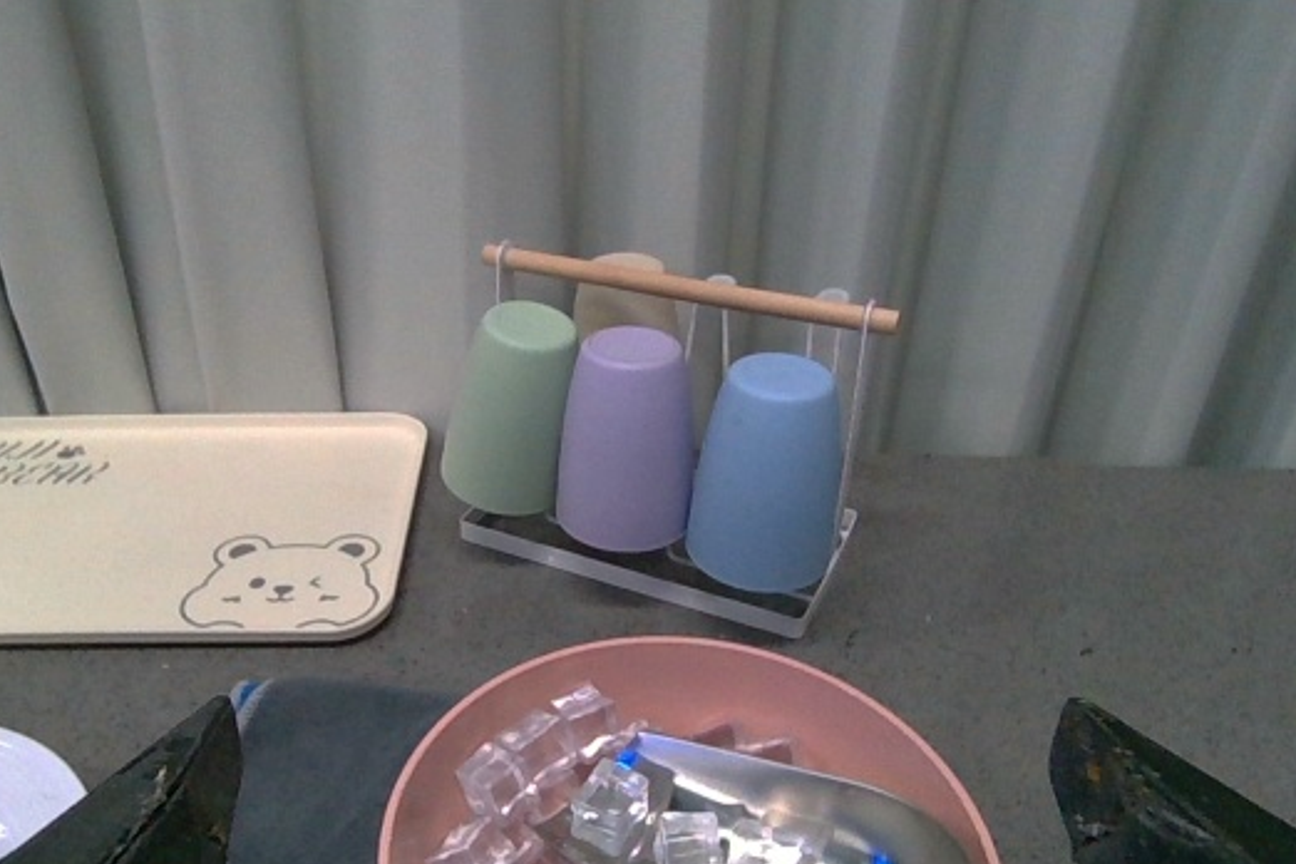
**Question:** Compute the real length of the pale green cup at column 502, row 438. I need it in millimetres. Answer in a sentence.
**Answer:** Measured along its longest side, the pale green cup at column 502, row 438 is about 123 mm.

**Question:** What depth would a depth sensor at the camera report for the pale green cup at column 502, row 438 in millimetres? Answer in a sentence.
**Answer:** The range from the camera to the pale green cup at column 502, row 438 is 559 mm.

